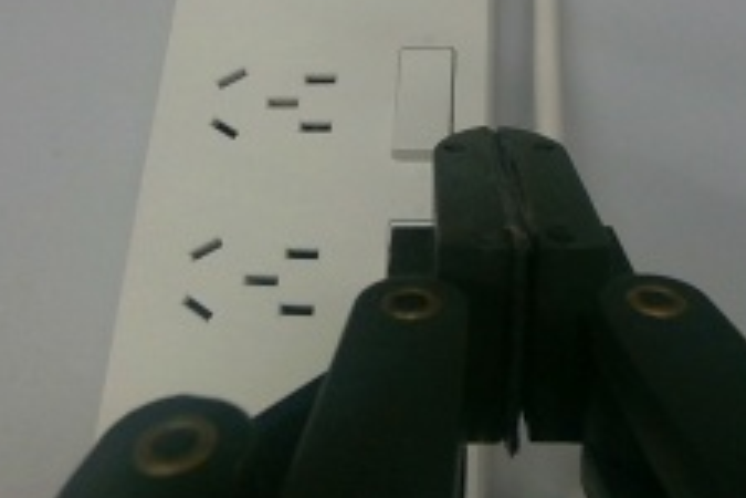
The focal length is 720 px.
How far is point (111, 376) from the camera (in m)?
0.160
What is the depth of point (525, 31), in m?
0.204
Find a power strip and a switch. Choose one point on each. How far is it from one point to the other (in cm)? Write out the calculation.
Power strip: pixel (329, 48), depth ≈ 18.2 cm
Switch: pixel (422, 117), depth ≈ 17.2 cm
Difference in the image plane ≈ 3.0 cm
Depth difference = 18.2 - 17.2 = 1.0 cm
Total distance = sqrt(difference in the image plane^2 + depth difference^2) = sqrt(3.0^2 + 1.0^2) = 3.2 cm
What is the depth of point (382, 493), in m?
0.051
